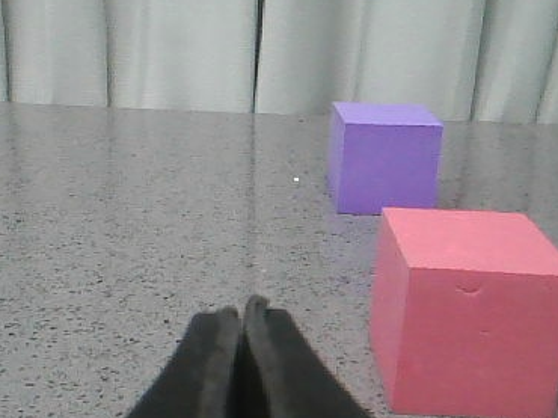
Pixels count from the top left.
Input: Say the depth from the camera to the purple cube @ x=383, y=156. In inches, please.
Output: 18.2
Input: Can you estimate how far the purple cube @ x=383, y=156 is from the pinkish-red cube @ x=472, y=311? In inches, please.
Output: 8.2
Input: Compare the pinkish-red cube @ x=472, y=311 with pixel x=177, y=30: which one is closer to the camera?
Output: pinkish-red cube @ x=472, y=311
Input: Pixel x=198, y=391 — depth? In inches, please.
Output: 3.6
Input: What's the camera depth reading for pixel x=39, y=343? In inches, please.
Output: 12.2
